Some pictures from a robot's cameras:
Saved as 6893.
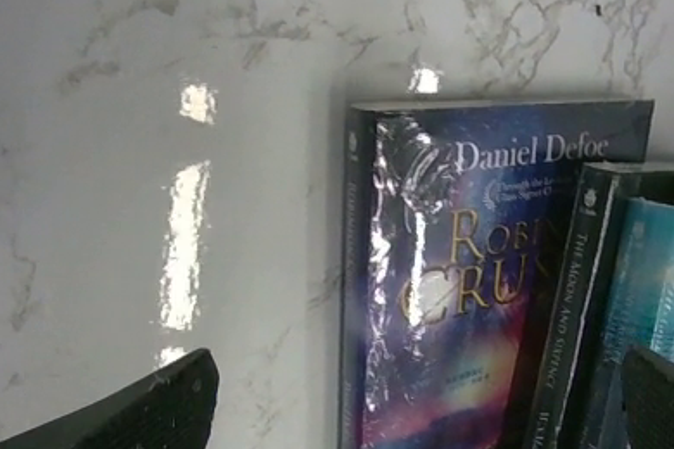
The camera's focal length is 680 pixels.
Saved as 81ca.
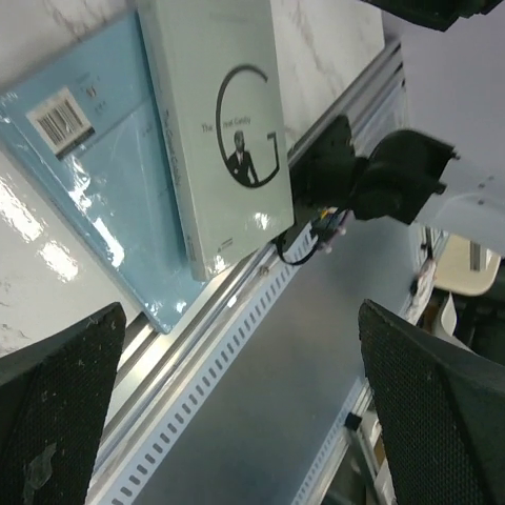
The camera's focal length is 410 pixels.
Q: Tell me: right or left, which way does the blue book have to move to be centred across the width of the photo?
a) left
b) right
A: b
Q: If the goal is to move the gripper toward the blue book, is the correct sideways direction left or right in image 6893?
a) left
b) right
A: b
